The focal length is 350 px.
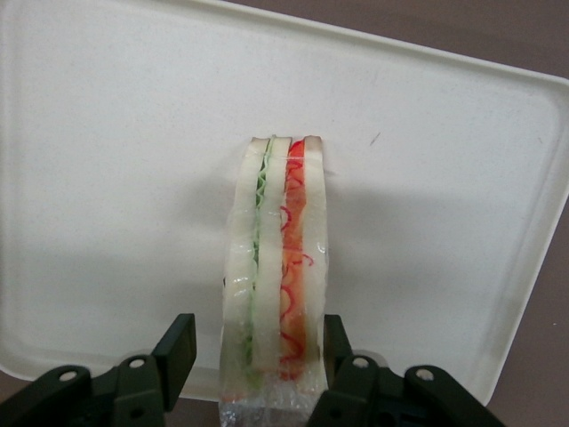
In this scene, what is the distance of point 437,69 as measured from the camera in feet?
0.72

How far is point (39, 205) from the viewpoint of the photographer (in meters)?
0.23

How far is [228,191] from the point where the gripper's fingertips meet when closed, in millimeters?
101

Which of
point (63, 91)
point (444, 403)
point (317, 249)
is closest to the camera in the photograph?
point (444, 403)

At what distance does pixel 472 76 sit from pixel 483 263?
0.13m

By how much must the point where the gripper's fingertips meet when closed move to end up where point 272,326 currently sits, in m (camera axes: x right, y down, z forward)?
(0.006, -0.005, -0.014)

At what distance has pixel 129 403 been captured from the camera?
0.09 metres

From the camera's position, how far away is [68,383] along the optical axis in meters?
0.10

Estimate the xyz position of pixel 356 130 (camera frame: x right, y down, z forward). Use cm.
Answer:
(4.6, -5.8, 22.6)

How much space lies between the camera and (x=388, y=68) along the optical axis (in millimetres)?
218

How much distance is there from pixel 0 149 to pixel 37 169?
2.3cm

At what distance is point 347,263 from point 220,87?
0.15m

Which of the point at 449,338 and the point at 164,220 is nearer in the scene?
the point at 164,220

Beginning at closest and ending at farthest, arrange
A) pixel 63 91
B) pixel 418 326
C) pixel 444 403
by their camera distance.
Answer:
pixel 444 403, pixel 63 91, pixel 418 326

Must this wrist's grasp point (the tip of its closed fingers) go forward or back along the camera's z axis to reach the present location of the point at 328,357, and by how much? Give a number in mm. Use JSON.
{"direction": "back", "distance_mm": 29}

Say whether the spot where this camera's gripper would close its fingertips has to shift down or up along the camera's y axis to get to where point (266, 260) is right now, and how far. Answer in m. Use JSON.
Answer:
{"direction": "up", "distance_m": 0.033}

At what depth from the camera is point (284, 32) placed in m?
0.21

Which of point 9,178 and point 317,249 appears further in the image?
point 9,178

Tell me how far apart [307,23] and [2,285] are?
0.873 feet

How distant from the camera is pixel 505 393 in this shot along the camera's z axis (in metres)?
0.28

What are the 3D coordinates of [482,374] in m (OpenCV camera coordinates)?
(0.158, 0.126, 0.278)

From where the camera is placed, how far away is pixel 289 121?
22.3cm

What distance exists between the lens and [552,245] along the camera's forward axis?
0.836ft

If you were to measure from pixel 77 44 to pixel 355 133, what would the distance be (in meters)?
0.18

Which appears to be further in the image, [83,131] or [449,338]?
[449,338]

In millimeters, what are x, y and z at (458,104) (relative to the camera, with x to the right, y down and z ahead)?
(113, -75, 226)
